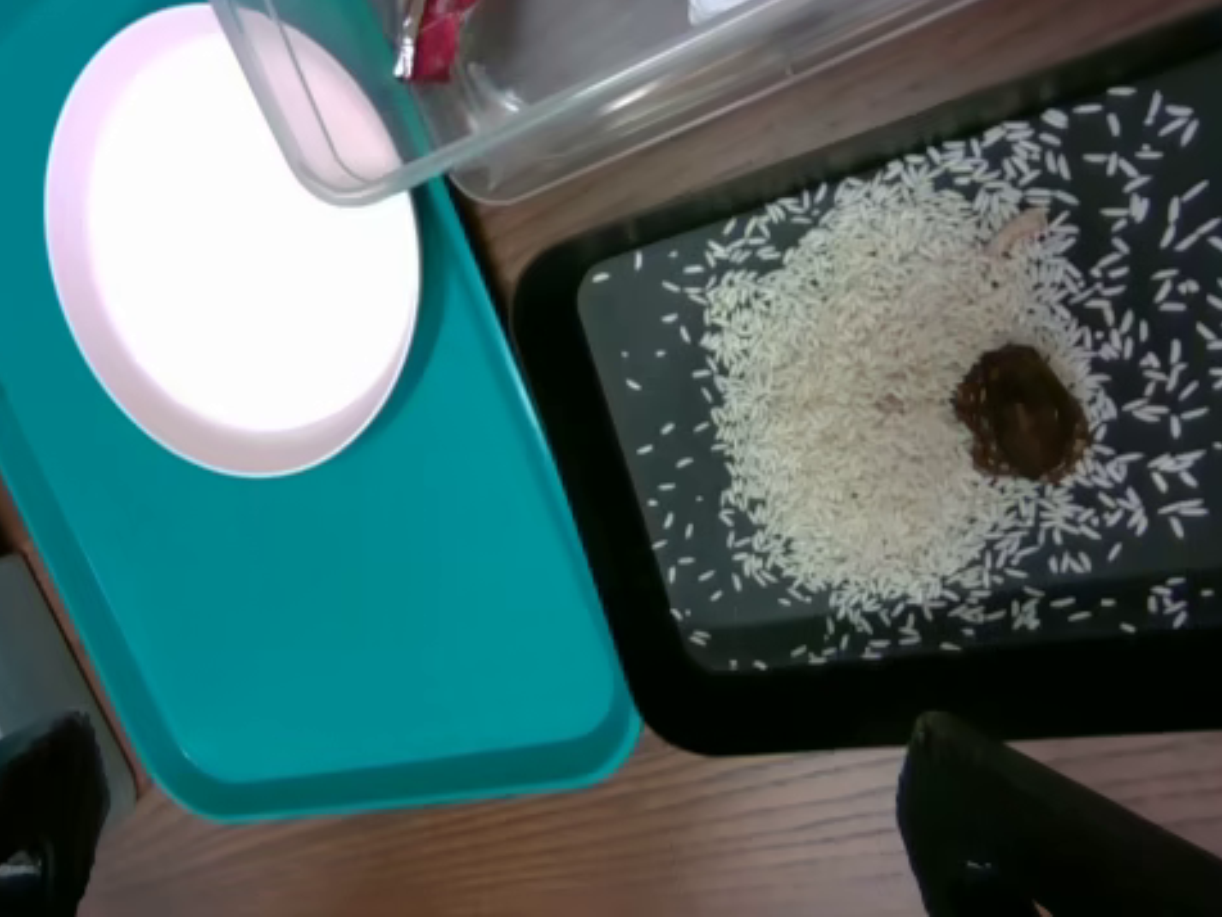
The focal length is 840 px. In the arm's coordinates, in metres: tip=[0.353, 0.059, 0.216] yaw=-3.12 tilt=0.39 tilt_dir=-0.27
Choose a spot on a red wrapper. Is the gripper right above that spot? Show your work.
Red wrapper: pixel (440, 47)
Going straight down, the gripper lands at: (734, 369)
Offset right in the image ≈ -0.092 m
Offset up in the image ≈ 0.101 m
Image right, in the arm's axes = (cos(yaw), sin(yaw)) = (cos(-3.12), sin(-3.12)) = (-1.000, -0.022)
Image up, in the arm's axes = (-sin(yaw), cos(yaw)) = (0.022, -1.000)
Move = offset right · image right + offset up · image up = -0.092 · (-1.000, -0.022) + 0.101 · (0.022, -1.000) = (0.094, -0.099) m
Target = tip + move = (0.353, 0.059) + (0.094, -0.099) = (0.447, -0.040) m
Distance to move = √(0.094² + (-0.099)²) = 0.137 m
Lined up (within 0.02 m)? 0.137 ≥ 0.02, so no
